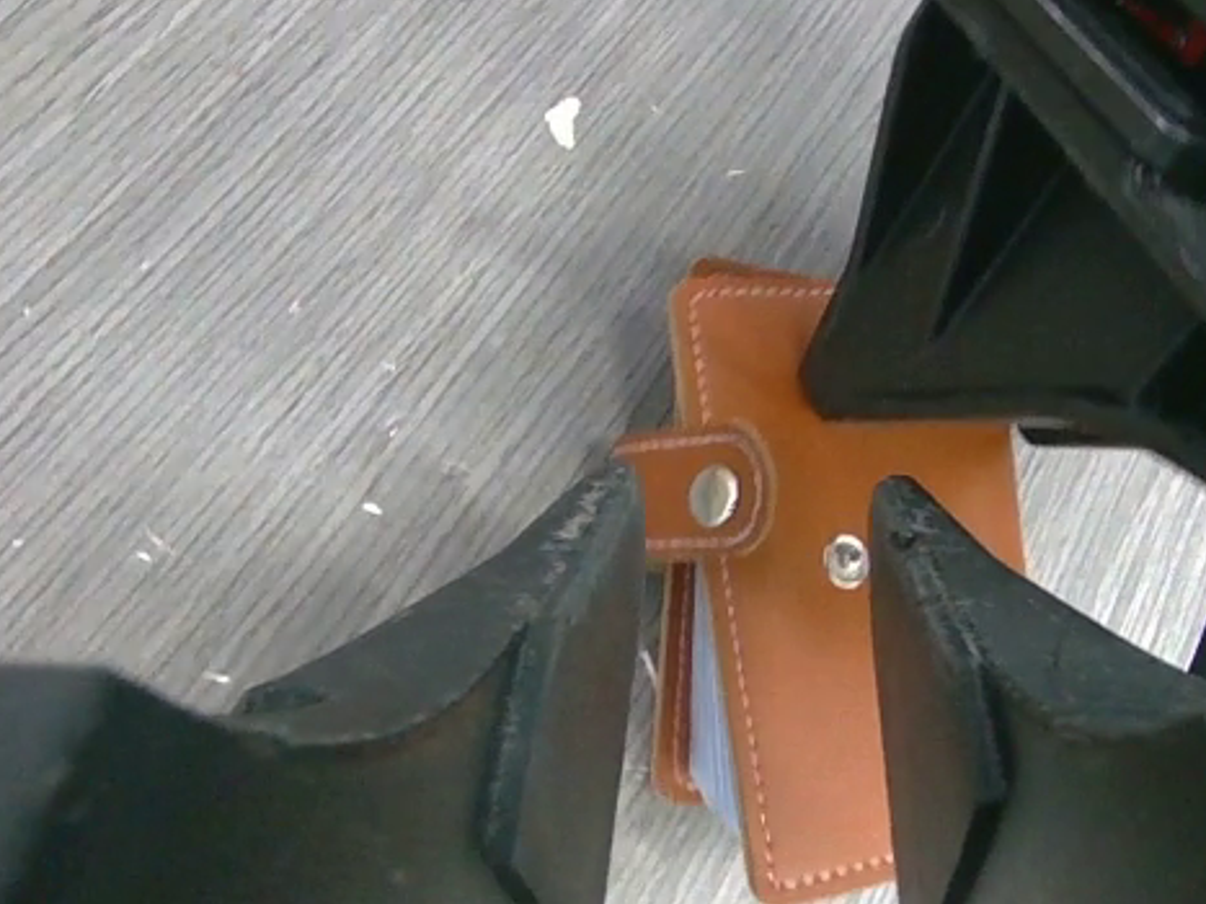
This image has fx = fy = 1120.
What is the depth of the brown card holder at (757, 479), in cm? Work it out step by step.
Real span ≈ 10.2 cm
Edge pixels: (797, 278), (859, 887)
Span in pixels = √((859 − 797)² + (887 − 278)²) = 612 px
Distance from the camera = focal length × real span ÷ span in pixels = 1120 × 10.2 ÷ 612 = 18.7 cm
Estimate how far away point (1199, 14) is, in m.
0.127
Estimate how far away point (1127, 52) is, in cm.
13.0
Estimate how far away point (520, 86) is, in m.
0.217
